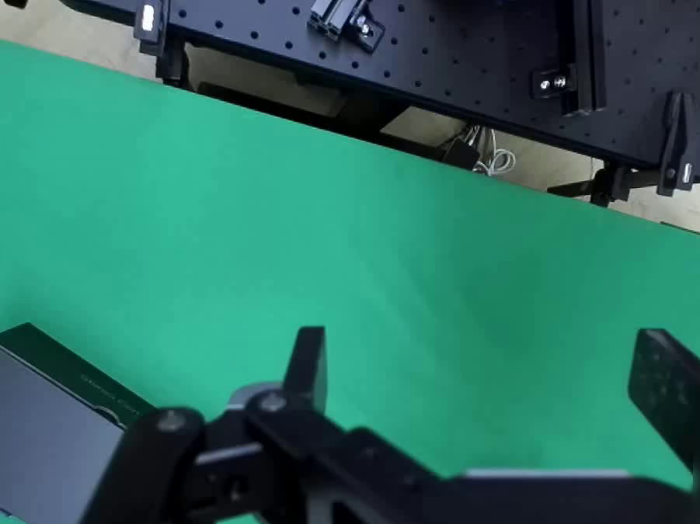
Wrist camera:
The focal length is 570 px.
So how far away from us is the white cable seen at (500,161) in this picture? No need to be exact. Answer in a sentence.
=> Looking through the camera, the white cable seen at (500,161) is about 136 centimeters away.
